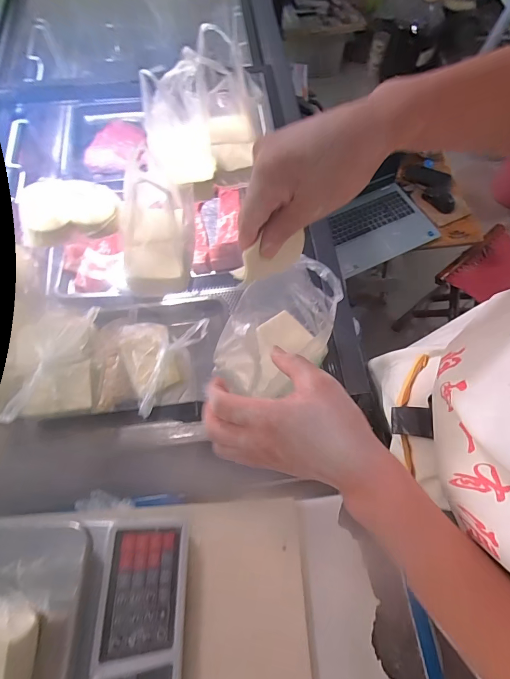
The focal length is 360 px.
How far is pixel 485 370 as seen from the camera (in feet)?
0.890

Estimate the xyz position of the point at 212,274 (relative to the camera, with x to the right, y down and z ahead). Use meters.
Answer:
(-0.125, -0.191, 1.046)

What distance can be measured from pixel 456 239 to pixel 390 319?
0.549 meters

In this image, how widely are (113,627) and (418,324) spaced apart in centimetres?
161.0

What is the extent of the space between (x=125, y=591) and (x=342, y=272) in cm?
94.9

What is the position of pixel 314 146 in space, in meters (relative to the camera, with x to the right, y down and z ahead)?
(0.044, -0.144, 0.266)

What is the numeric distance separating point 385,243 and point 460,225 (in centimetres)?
29.5

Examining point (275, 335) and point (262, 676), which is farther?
point (275, 335)

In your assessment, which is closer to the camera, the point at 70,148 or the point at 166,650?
the point at 166,650

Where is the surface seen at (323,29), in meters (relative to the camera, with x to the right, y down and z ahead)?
(0.419, -1.904, 2.193)

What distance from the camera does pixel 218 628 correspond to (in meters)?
0.428

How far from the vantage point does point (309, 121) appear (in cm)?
27.7

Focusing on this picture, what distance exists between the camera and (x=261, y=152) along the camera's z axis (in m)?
0.273

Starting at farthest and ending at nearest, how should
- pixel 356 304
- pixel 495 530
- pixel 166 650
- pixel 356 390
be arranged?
pixel 356 304, pixel 356 390, pixel 166 650, pixel 495 530

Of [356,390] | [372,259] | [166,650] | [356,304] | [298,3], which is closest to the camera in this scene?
[166,650]

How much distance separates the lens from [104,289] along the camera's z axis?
1025 mm

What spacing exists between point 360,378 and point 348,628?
34.3 cm

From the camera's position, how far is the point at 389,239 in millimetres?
1140

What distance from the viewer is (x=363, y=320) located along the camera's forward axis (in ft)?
5.480

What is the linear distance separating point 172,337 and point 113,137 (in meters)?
0.946

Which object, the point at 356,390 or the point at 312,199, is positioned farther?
the point at 356,390

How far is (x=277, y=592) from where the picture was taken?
0.442m

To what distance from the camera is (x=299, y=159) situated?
0.873ft
